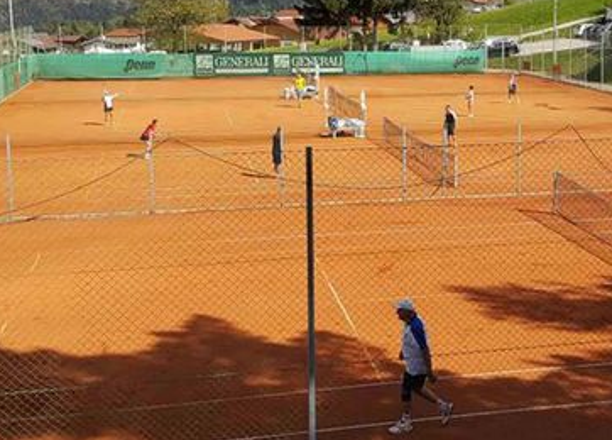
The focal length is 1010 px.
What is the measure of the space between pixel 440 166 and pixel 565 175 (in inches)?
156

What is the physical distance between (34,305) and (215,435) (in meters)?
6.57

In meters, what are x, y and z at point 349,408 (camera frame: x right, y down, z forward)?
(0.55, 2.35, 12.79)

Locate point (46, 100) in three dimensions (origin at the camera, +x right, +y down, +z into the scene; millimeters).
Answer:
(-14085, -6510, 55638)

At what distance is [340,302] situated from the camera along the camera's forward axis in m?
17.4

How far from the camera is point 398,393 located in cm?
1323

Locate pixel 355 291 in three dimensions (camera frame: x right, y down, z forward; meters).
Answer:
(0.89, 1.27, 18.01)

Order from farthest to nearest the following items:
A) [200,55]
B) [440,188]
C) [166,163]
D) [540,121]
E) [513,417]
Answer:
[200,55] → [540,121] → [166,163] → [440,188] → [513,417]

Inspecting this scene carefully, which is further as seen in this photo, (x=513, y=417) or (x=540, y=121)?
(x=540, y=121)

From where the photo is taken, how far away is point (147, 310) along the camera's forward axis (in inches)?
675

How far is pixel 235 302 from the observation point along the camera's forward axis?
17.5 m

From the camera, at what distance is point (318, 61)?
71636 millimetres

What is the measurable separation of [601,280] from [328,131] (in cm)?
2178

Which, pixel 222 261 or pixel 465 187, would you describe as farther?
pixel 465 187

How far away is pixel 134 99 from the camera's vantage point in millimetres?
57115

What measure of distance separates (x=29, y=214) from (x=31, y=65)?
153ft

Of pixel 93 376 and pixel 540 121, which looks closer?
pixel 93 376

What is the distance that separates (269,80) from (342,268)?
2018 inches

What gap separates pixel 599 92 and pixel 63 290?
44.3 meters

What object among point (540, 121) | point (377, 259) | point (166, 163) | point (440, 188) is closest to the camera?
point (377, 259)

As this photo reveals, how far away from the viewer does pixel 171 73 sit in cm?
7238

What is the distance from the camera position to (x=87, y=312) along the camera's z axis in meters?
17.1

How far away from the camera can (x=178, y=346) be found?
15.3 meters
